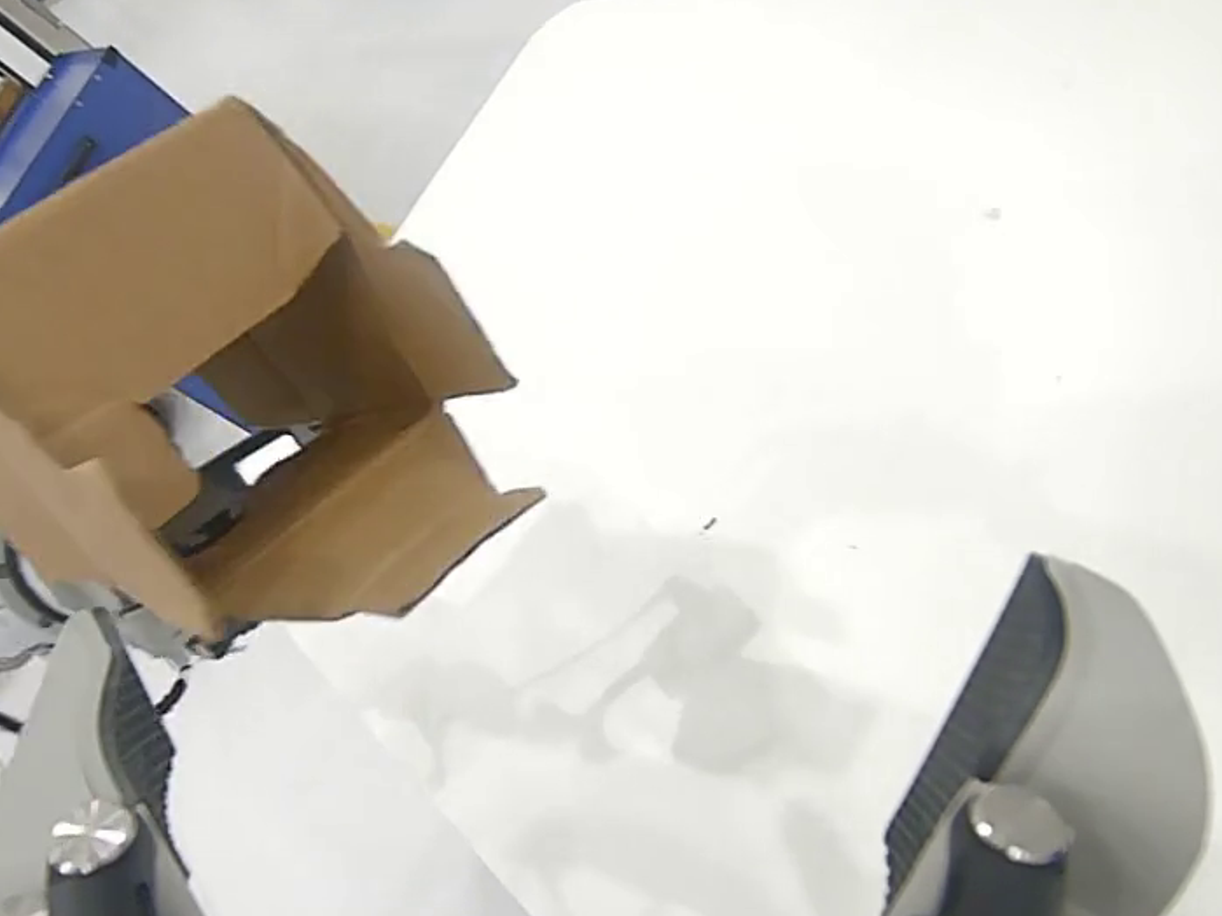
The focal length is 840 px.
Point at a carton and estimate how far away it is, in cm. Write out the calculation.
Pixel: (144, 254)
Opposite edges: (74, 182), (347, 618)
Size in pixels = √((347 − 74)² + (618 − 182)²) = 514 px
Real size ≈ 9.7 cm
Depth = focal length × real size / size in pixels = 840 × 9.7 / 514 = 15.9 cm
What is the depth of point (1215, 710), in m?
0.28
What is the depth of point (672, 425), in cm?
48.1
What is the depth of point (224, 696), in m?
1.82
